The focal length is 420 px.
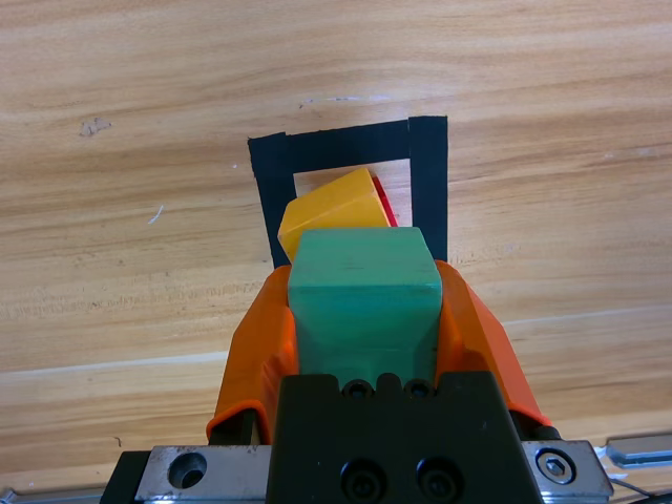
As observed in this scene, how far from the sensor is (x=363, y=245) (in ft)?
0.418

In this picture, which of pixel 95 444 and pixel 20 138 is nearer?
pixel 20 138

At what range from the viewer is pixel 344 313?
0.112 metres

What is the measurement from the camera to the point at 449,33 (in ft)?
0.635

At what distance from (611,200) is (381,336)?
0.190 metres

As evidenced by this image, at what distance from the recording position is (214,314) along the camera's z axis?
25.6cm

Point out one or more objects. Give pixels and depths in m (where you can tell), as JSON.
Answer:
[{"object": "green cube", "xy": [362, 289], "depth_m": 0.109}, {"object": "red cube", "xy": [389, 210]}, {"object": "yellow cube", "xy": [331, 210], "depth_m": 0.148}]

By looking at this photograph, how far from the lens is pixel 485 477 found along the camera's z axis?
0.062 metres

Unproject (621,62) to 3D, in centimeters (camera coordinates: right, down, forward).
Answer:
(14.0, -9.4, 20.0)

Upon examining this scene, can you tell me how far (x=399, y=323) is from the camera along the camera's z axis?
114 millimetres

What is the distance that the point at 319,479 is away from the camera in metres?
0.063

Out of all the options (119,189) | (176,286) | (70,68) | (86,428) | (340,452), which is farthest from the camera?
(86,428)

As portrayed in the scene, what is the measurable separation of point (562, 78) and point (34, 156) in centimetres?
27.3

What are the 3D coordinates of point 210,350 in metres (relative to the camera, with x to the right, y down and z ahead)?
(-0.081, 0.062, 0.267)

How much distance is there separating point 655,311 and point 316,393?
0.277 meters

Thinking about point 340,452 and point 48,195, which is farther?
point 48,195

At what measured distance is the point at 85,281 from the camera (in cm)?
24.6

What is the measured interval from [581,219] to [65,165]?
0.935 ft
